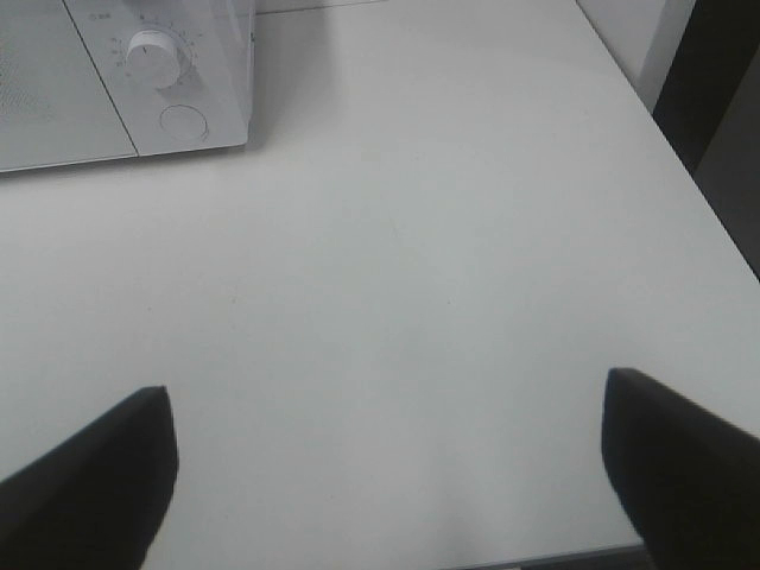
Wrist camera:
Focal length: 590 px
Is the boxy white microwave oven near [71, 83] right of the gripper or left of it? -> left
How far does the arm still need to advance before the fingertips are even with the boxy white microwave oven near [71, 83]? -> approximately 14.3 in
